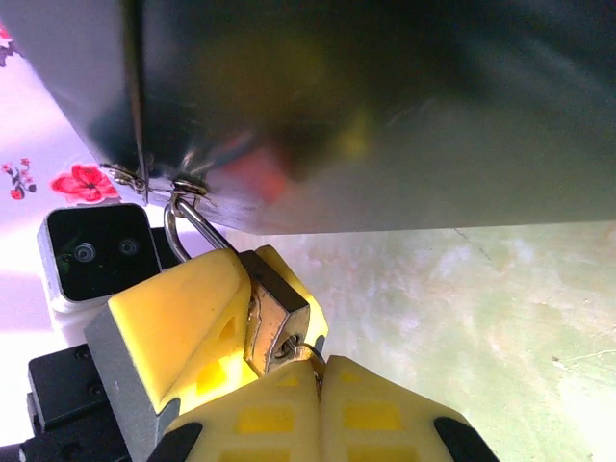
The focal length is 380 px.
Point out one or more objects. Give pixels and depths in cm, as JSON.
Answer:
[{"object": "tiny key", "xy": [306, 347], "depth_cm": 10.6}]

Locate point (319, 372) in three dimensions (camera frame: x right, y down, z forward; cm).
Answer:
(0.2, 3.1, 8.2)

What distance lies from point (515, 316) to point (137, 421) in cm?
13.1

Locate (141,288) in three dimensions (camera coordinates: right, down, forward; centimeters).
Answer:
(-4.5, 1.5, 9.9)

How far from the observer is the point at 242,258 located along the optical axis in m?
0.100

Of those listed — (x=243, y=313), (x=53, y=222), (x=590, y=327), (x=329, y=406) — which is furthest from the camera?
(x=53, y=222)

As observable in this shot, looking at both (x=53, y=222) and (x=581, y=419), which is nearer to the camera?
(x=581, y=419)

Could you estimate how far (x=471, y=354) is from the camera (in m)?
0.161

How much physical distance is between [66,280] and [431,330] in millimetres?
163

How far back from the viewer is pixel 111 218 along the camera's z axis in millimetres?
168

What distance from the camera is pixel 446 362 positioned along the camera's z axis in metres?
0.176

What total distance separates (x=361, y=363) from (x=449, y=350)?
89mm

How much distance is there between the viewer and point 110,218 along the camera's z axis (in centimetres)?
16.8

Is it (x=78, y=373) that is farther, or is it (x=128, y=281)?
(x=128, y=281)

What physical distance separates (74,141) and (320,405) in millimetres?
738

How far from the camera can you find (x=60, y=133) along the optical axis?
64.1 cm

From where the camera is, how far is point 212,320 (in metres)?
0.092

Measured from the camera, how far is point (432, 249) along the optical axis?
0.181m
